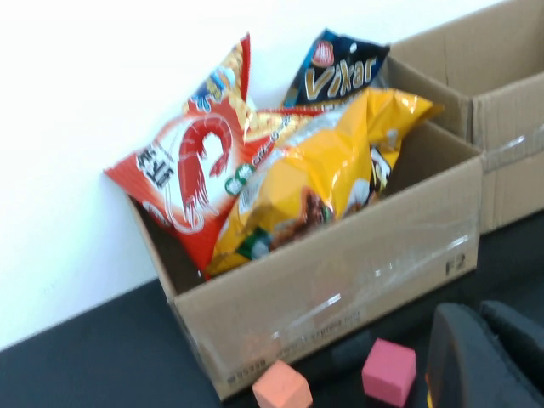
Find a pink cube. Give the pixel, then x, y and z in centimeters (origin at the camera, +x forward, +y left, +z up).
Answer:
(388, 371), at (44.1, -10.2, -13.7)

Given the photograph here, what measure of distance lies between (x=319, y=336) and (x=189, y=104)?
0.25 m

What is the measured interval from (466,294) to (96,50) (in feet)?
1.43

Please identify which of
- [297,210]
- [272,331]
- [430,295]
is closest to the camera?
[297,210]

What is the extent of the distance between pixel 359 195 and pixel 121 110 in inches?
9.89

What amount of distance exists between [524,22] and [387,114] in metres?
0.32

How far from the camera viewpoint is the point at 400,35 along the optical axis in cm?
61.1

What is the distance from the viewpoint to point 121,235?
1.943 feet

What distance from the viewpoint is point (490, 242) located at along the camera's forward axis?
57.9cm

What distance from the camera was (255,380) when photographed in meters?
0.50

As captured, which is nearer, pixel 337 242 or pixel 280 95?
pixel 337 242

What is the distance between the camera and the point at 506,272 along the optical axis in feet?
1.78

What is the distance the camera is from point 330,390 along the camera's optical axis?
0.48 m

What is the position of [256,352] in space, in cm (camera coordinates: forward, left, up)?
(46.6, 1.2, -12.8)

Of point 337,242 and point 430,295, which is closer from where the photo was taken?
point 337,242

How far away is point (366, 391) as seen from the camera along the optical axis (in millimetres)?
462

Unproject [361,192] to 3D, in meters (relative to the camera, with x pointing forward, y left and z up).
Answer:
(0.452, -0.082, 0.016)

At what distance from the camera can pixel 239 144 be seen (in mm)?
466
